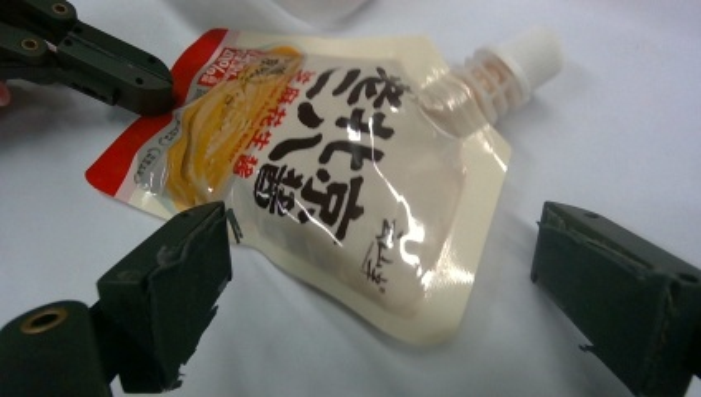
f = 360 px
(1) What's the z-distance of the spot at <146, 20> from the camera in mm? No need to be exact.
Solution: 200
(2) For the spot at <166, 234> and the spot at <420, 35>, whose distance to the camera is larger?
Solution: spot at <420, 35>
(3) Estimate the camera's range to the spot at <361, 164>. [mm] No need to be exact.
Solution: 104
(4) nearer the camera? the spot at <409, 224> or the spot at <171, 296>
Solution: spot at <171, 296>
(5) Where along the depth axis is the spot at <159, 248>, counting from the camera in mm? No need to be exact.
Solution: 69
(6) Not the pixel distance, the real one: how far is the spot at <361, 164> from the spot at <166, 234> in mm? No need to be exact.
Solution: 54
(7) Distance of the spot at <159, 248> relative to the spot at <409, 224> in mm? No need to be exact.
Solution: 61
